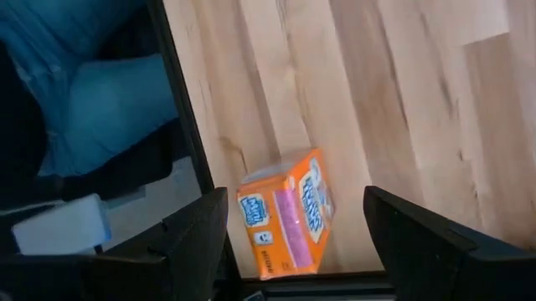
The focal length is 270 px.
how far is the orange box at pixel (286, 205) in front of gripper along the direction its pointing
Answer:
2.3 in
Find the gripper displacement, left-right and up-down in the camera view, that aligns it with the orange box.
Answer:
left: 0.1 in / down: 1.6 in
